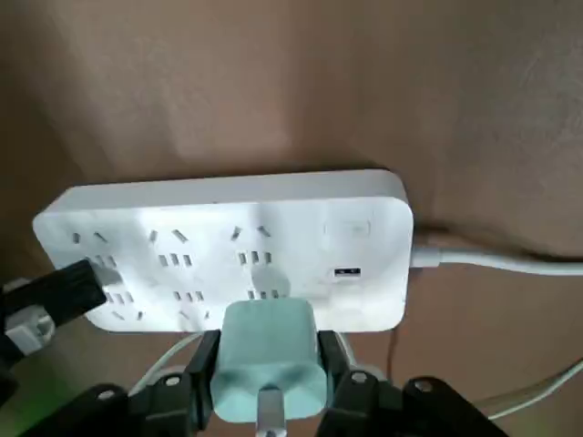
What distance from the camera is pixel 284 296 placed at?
0.600ft

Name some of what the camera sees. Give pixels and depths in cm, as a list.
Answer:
- teal phone charger (269, 365): 12.6 cm
- white power strip (319, 214): 15.4 cm
- USB port (347, 272): 17.1 cm

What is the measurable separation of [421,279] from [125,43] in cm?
19.4

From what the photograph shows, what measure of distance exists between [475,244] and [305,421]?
0.224 metres

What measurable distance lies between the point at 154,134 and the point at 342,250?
10.5 cm

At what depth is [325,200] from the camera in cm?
15.1

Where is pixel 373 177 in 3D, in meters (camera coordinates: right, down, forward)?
(0.037, -0.020, 0.162)

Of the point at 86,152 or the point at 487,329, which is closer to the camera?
the point at 86,152

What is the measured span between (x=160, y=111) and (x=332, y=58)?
0.264 feet

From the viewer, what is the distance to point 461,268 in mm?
204

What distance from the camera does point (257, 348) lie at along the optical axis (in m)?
0.134

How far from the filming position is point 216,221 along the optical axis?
6.32 inches

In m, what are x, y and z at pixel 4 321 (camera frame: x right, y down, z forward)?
(-0.124, 0.044, 0.150)

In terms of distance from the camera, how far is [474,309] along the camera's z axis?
22.2 cm

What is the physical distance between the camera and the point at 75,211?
0.542 ft

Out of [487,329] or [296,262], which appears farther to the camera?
[487,329]

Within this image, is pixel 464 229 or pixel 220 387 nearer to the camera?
pixel 220 387

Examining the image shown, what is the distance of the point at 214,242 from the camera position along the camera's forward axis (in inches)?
6.58
